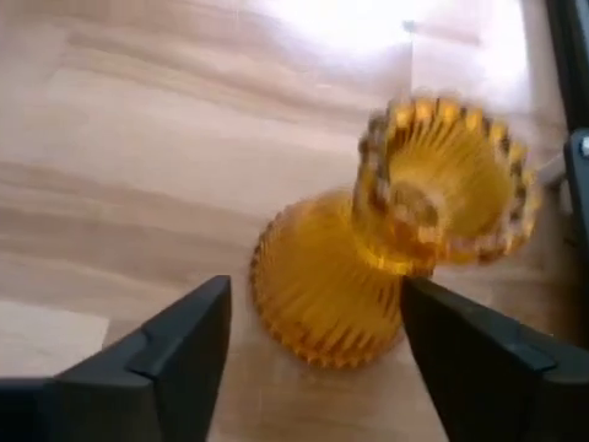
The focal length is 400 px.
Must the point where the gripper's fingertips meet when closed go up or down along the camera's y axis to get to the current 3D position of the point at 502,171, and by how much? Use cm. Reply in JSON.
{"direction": "up", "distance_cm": 2.9}

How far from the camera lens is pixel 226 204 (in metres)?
0.16

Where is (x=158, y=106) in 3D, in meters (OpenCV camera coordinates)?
(-0.060, -0.050, 0.174)

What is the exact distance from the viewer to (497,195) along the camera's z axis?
87 millimetres

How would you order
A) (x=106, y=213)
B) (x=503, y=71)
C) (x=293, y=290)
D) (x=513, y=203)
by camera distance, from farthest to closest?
(x=503, y=71), (x=106, y=213), (x=293, y=290), (x=513, y=203)

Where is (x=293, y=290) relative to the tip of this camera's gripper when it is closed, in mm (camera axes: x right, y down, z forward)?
(-9, 3, 13)

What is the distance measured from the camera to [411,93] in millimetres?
194

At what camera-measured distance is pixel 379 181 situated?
0.274ft

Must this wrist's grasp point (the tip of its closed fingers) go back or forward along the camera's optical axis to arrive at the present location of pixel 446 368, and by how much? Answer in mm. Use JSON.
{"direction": "back", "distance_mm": 26}

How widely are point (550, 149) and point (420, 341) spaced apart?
0.15m

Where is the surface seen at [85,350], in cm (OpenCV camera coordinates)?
(-7.3, 4.5, 13.7)

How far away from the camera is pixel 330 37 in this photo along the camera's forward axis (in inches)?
7.89

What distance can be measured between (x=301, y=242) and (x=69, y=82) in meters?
0.13

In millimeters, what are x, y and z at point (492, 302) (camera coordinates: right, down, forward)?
(80, 33, 162)

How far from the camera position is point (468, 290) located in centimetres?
16.2

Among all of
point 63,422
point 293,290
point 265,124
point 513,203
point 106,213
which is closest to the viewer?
point 63,422

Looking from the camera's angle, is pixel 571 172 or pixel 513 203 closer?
pixel 513 203

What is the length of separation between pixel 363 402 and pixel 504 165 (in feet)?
0.32

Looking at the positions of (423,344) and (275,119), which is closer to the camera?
(423,344)

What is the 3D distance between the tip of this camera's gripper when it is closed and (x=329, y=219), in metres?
0.02

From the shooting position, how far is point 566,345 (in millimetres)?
68

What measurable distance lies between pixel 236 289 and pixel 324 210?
0.182 feet

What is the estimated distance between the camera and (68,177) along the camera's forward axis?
0.518ft

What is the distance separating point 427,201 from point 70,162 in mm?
140

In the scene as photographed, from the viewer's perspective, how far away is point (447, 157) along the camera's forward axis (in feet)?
0.30

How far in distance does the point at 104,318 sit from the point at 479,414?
0.12 metres

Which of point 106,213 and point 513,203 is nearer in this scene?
point 513,203
